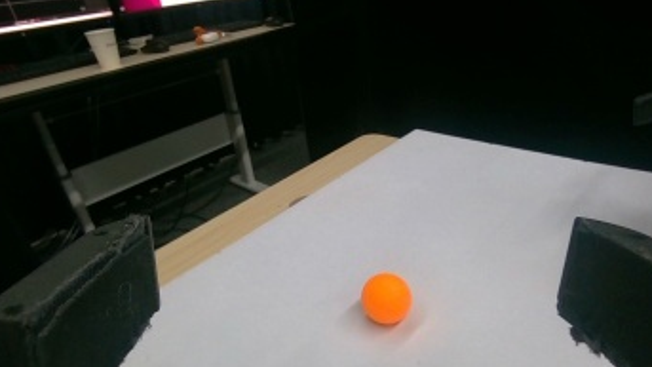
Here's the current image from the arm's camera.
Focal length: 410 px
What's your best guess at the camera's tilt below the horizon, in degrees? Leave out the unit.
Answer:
28
